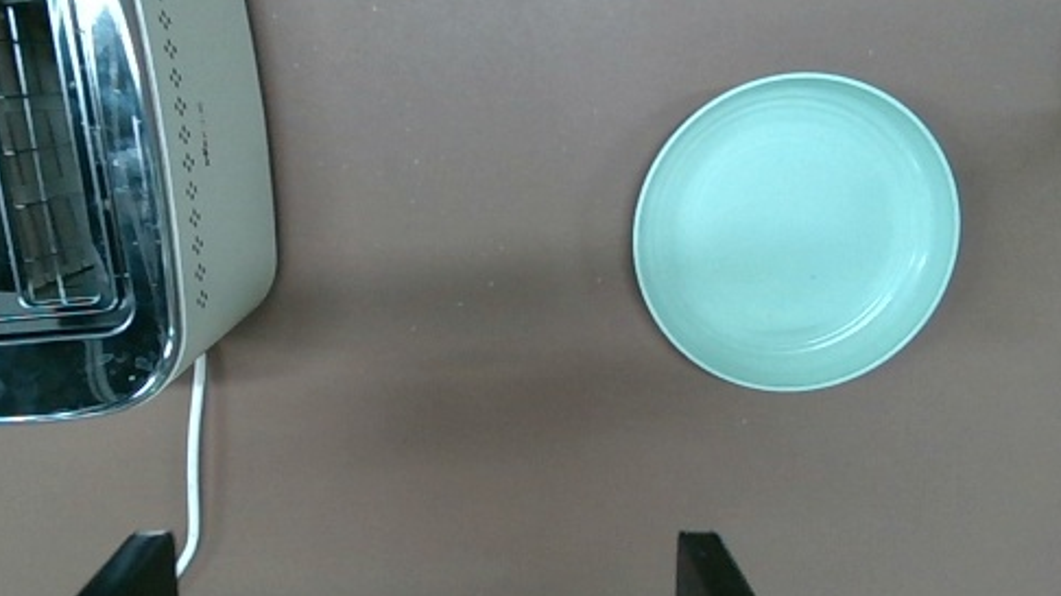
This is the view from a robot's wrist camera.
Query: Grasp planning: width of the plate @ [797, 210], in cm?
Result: I'd estimate 19.9 cm.
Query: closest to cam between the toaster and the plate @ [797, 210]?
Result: The toaster, it seems.
